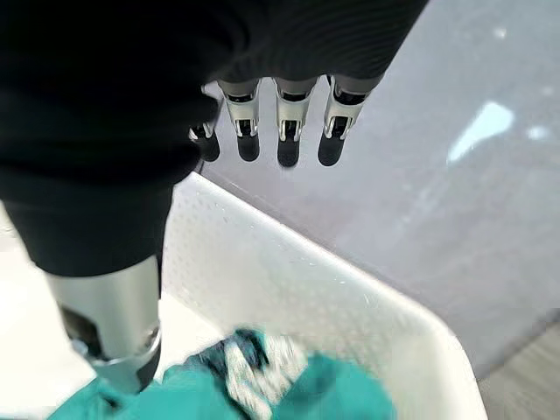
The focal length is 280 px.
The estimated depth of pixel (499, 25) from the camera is 39.6 cm.
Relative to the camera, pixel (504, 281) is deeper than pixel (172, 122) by 44.0 cm.
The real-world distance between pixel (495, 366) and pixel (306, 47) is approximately 72.6 cm.
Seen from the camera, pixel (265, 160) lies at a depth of 58.1 cm.
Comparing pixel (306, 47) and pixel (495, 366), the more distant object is pixel (495, 366).
